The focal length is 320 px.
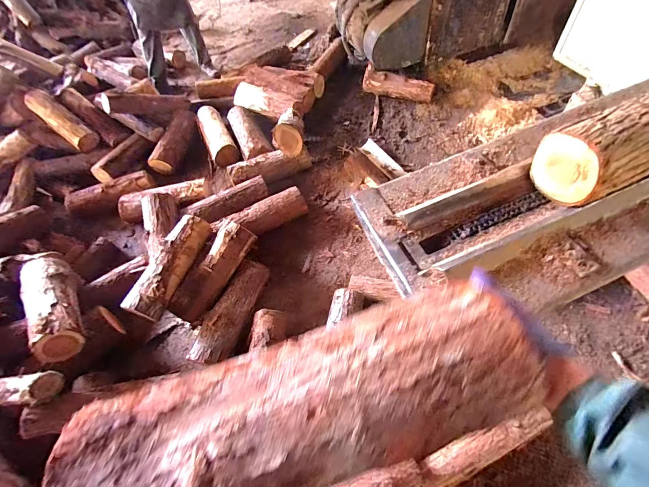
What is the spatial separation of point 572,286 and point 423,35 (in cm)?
217.0

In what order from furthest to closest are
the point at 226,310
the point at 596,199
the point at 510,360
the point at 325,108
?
the point at 325,108
the point at 226,310
the point at 596,199
the point at 510,360

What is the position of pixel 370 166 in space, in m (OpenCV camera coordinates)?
(0.262, -0.440, 1.810)

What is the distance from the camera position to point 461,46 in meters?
2.273

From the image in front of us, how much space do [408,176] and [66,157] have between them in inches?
89.18

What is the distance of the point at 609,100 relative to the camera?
762 mm

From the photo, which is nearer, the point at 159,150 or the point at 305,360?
the point at 305,360

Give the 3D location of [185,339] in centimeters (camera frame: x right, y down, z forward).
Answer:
(-65.4, 45.1, 153.5)

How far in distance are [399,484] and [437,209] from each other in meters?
0.934

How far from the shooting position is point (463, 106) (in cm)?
215.1

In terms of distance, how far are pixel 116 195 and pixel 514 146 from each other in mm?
2141

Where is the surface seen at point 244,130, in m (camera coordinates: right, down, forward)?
(-0.523, -0.743, 2.108)

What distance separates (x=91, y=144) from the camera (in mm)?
2130

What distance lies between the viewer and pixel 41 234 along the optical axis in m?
1.877

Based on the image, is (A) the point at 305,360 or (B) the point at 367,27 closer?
(A) the point at 305,360

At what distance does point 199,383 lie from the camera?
1.151 ft

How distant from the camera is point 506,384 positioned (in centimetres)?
29.5

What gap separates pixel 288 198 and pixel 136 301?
0.837m

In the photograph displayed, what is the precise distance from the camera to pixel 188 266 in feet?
4.870

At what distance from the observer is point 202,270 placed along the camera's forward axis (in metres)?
1.452

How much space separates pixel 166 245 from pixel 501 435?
1508mm

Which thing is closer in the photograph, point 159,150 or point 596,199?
point 596,199

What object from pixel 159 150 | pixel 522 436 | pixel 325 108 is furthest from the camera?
pixel 325 108
